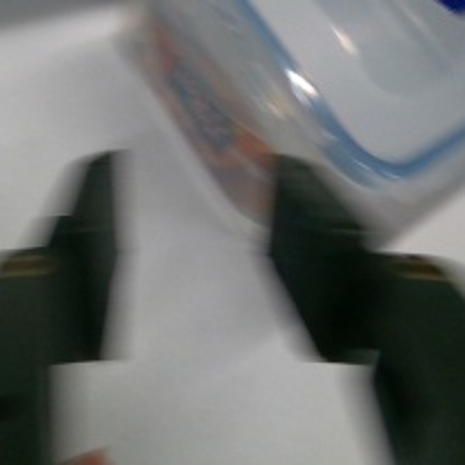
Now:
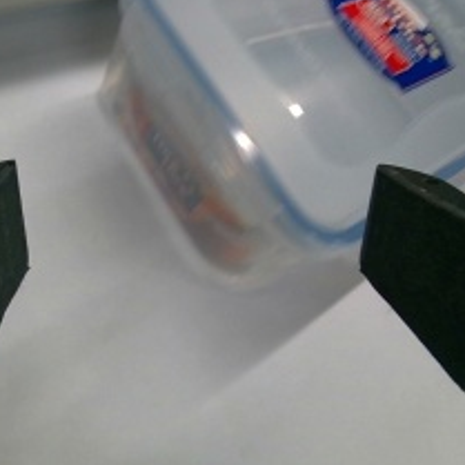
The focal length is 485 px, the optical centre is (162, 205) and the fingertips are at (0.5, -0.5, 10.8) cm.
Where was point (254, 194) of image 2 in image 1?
[304, 127]
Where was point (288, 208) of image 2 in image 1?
[344, 140]
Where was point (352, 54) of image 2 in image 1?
out of view
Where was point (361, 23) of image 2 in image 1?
out of view
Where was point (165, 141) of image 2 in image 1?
[194, 79]
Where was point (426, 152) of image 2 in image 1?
out of view
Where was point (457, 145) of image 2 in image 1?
out of view
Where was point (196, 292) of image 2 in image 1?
[226, 244]
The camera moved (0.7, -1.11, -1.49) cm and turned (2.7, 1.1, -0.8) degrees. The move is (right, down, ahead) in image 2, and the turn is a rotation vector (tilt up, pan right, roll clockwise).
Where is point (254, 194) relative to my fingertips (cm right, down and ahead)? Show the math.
Match in image 1: (304, 127)
Lens distortion: small
With the camera's turn undone = (304, 127) rotated by (-2.7, -1.1, 0.8) degrees = (294, 153)
Shift in y = 153 − 194 = -41 px
Pixels from centre = 153 − 205 = -52 px
Depth = (focal length × move down − pixels from centre × move ahead) / shift = (485 × (-1.11) − (-52) × (-1.49)) / (-41) = (-538.35 − 77.48) / (-41) = -615.83 / (-41) = 15.0 cm
Right of the camera = (x − centre x) × depth / focal length = (254 − 162) × 15.0 / 485 = 2.8 cm
Down from the camera = (y − centre y) × depth / focal length = (194 − 205) × 15.0 / 485 = -0.3 cm
Offset = (right, down, depth) − fingertips = (2.8, -0.3, 15.0) − (0.5, -0.5, 10.8) = (2.3, 0.2, 4.2) cm
Between the fingers? no
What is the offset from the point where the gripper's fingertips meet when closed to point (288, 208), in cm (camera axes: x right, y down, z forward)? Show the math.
Match in image 1: (344, 140)
Lens distortion: small
With the camera's turn undone = (344, 140) rotated by (-2.7, -1.1, 0.8) degrees = (333, 166)
Shift in x = 333 − 288 = 45 px
Pixels from centre = 333 − 162 = 171 px
Depth = (focal length × move right − pixels from centre × move ahead) / shift = (485 × 0.7 − 171 × (-1.49)) / 45 = (339.5 − (-254.79)) / 45 = 594.29 / 45 = 13.2 cm
Right of the camera = (x − centre x) × depth / focal length = (288 − 162) × 13.2 / 485 = 3.4 cm
Down from the camera = (y − centre y) × depth / focal length = (208 − 205) × 13.2 / 485 = 0.1 cm
Offset = (right, down, depth) − fingertips = (3.4, 0.1, 13.2) − (0.5, -0.5, 10.8) = (2.9, 0.6, 2.4) cm
Between the fingers? no
